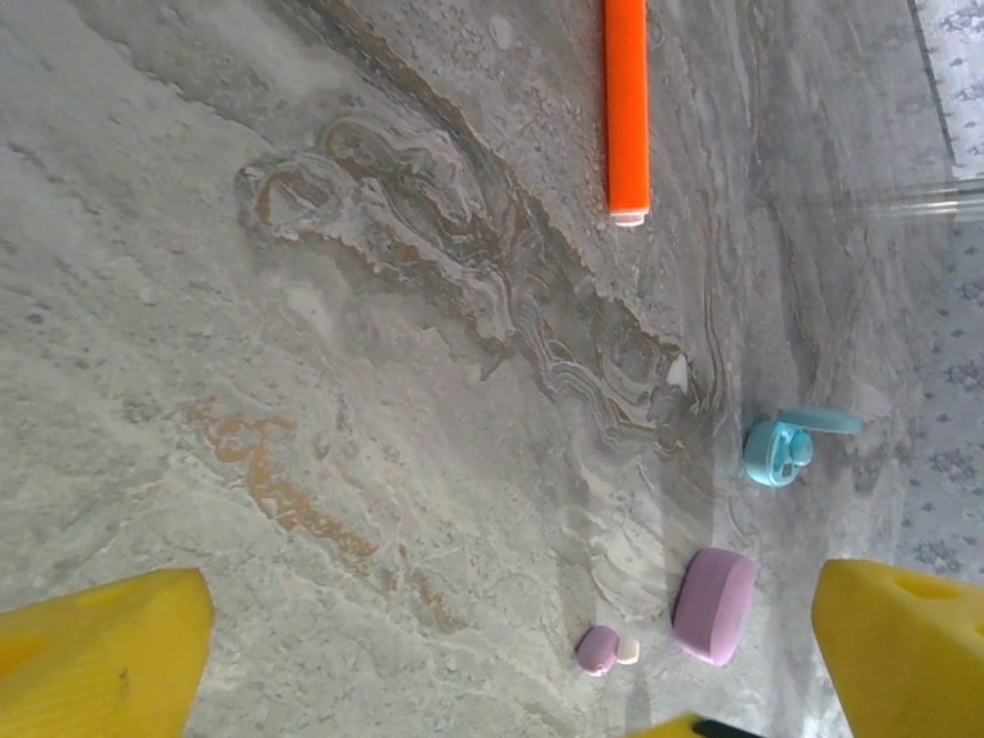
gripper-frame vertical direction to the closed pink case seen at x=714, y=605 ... down
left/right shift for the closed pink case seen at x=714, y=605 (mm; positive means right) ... +108
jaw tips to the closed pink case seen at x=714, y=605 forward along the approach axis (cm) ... 16
